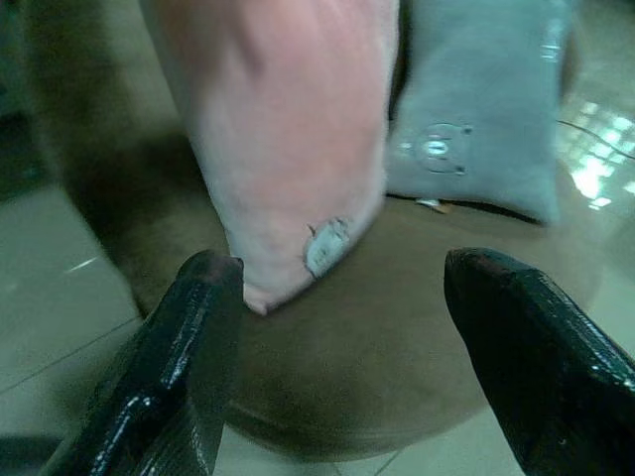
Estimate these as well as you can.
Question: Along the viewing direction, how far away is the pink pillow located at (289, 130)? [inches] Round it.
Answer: Close to 13 inches.

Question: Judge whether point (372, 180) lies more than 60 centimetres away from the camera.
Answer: No

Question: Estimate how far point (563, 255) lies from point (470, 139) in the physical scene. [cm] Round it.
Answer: 21 centimetres or so.

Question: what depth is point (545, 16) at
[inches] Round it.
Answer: Close to 22 inches.

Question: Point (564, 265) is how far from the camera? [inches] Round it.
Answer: Around 22 inches.

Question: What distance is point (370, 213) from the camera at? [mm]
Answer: 487 millimetres, roughly.

